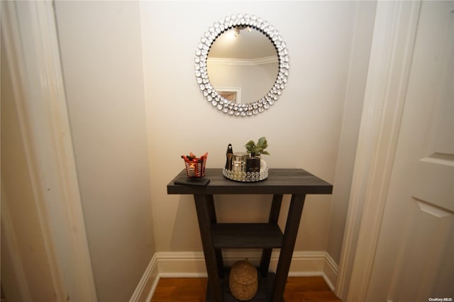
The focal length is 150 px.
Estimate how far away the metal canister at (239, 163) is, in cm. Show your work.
Endpoints: (240, 152), (240, 171)
Physical span: about 10.1 cm
Span in pixels = 171 - 152 = 19 px
Distance = focal length * physical span / span in pixels = 150 * 10.1 / 19 = 79.7 cm
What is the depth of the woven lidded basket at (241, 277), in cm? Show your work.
Endpoints: (243, 259), (243, 301)
Physical span: about 25.7 cm
Span in pixels = 301 - 259 = 42 px
Distance = focal length * physical span / span in pixels = 150 * 25.7 / 42 = 91.8 cm
